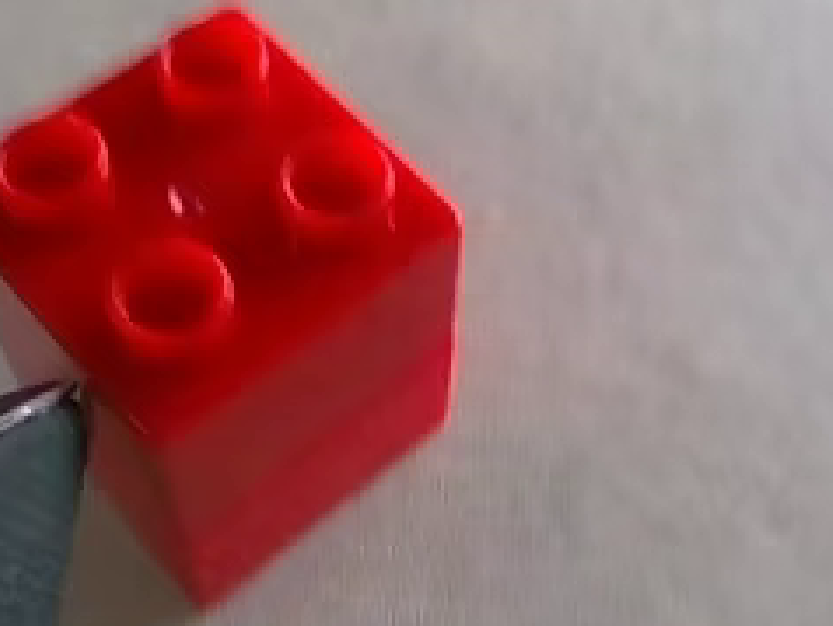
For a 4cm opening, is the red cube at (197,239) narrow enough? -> yes
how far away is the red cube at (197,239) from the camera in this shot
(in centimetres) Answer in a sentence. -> From the viewpoint of this photo, the red cube at (197,239) is 10.8cm away.
